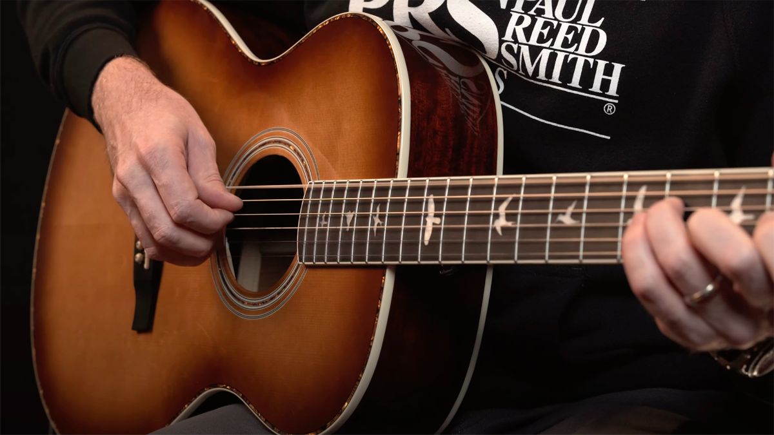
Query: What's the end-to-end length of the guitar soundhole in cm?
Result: 10.0 cm.
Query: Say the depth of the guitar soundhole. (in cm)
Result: 75.1 cm.
